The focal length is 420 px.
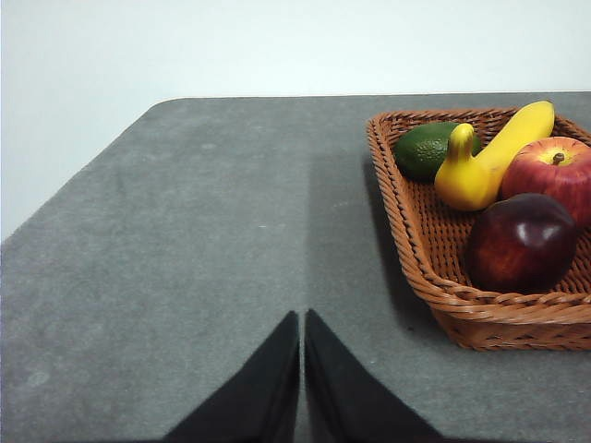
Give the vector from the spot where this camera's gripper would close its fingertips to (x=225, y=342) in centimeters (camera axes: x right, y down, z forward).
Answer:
(-4.9, 4.7, 14.1)

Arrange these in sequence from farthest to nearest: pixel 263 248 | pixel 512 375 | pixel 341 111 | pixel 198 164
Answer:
pixel 341 111
pixel 198 164
pixel 263 248
pixel 512 375

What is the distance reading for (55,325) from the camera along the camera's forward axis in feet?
0.920

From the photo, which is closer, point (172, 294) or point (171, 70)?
point (172, 294)

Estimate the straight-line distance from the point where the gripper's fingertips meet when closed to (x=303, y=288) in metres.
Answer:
0.183

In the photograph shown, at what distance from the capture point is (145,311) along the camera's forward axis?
0.289m

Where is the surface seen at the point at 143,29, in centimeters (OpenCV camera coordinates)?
(-24.8, -30.1, 65.9)

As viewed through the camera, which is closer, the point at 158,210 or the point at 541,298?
the point at 541,298

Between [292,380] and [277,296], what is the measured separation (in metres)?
0.200

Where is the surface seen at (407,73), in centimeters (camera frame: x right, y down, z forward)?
(17.2, -24.4, 69.0)

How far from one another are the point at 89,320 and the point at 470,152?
288mm

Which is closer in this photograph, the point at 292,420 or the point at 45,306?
the point at 292,420

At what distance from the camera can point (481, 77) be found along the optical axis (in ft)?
2.275

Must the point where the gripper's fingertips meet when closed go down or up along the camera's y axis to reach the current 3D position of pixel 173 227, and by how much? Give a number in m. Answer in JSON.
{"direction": "up", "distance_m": 0.025}

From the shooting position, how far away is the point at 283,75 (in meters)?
0.692

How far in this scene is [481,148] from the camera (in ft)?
1.355

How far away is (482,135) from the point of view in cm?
43.9

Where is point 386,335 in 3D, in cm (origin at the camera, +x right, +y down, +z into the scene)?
(5.3, 7.2, 26.7)

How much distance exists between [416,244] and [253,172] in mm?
264

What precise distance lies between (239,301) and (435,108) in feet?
1.595

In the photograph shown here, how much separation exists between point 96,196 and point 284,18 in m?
0.403

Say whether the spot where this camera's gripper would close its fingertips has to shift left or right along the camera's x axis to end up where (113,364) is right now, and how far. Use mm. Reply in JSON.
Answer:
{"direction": "left", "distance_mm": 115}

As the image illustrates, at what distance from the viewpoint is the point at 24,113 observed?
72.2 cm

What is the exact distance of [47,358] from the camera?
257 millimetres

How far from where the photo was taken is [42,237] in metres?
0.368

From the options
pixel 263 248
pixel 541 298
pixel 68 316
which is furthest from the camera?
pixel 263 248

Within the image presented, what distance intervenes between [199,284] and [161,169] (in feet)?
0.710
